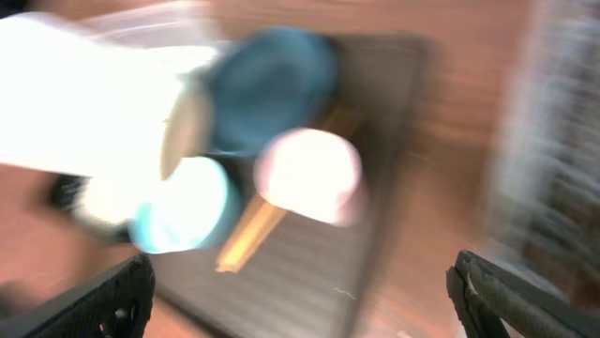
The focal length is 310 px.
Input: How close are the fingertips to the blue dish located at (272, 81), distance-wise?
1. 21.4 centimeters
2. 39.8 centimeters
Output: 2
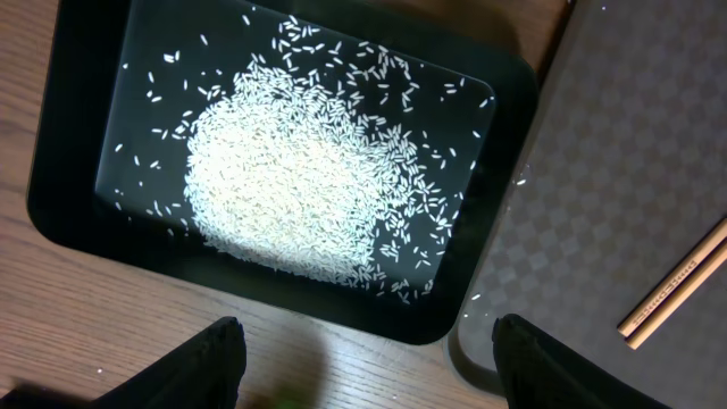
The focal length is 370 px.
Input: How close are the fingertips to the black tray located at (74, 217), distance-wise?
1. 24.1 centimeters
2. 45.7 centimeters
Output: 1
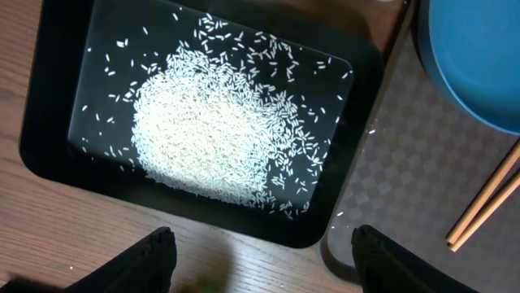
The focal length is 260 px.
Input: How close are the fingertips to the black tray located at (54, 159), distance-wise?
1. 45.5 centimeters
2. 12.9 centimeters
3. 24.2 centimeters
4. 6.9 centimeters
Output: 3
